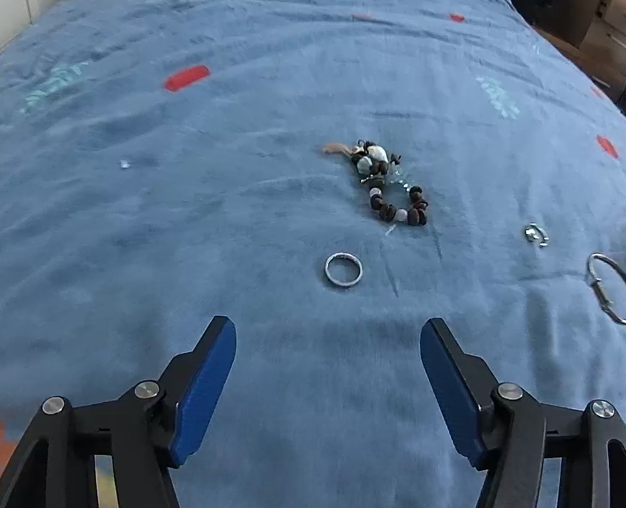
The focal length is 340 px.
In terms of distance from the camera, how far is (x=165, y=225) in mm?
191

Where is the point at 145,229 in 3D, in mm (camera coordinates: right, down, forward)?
(-100, -13, 188)

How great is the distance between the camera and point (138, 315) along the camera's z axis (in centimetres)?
16.2

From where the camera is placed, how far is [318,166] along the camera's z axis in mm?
228

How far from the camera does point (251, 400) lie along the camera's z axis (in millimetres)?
150

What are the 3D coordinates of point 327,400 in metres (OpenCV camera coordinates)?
(0.007, 0.070, 0.153)

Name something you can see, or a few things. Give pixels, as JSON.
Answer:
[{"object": "dark beaded bracelet", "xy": [390, 183]}, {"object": "large silver bangle", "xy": [611, 288]}, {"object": "open silver ring", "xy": [535, 234]}, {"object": "small silver ring", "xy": [342, 269]}]

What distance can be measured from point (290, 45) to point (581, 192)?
13.84 inches

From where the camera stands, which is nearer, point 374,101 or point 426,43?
point 374,101

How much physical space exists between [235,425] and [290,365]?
1.59 inches

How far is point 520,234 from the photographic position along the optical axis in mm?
217

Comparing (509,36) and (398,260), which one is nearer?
(398,260)

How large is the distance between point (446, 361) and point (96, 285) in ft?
0.583

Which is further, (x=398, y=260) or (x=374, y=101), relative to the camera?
(x=374, y=101)

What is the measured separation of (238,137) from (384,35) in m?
0.293

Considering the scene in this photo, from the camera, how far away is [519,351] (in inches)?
6.79

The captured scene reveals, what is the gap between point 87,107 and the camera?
0.809ft

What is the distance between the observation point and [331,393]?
155 millimetres
